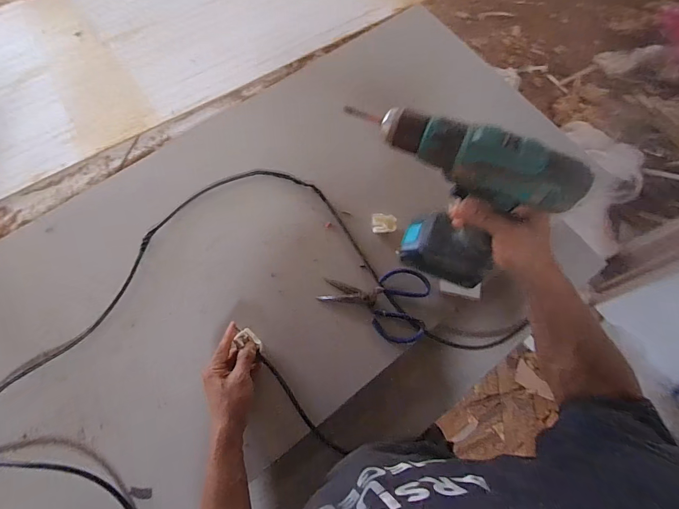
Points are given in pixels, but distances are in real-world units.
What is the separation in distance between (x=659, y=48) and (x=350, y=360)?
7.562ft

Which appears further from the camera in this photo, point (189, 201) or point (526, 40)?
point (526, 40)

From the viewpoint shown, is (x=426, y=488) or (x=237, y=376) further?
(x=237, y=376)

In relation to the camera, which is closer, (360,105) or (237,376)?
(237,376)

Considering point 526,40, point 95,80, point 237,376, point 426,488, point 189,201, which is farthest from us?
point 526,40

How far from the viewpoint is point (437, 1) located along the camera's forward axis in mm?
2014

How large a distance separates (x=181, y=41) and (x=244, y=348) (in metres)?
0.76

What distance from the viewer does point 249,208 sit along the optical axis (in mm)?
675

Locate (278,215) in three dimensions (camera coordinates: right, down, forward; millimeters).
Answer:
(-115, -73, 669)

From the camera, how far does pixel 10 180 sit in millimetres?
745

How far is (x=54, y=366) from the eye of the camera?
57.8 cm

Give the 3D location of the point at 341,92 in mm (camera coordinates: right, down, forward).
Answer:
(6, -413, 905)

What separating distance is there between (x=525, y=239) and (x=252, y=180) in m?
0.50

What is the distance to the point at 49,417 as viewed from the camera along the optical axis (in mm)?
560

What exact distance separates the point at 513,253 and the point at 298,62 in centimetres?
73.2

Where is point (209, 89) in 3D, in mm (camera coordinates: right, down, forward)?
(-300, -381, 817)

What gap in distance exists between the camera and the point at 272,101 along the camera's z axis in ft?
2.86

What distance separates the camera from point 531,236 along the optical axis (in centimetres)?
35.3

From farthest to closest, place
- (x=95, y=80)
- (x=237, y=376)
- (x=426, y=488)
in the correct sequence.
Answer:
(x=95, y=80) → (x=237, y=376) → (x=426, y=488)

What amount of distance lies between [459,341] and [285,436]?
0.34m

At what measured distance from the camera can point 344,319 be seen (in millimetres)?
618

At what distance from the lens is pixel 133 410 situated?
0.57 meters

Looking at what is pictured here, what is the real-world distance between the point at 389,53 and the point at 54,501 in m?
1.09
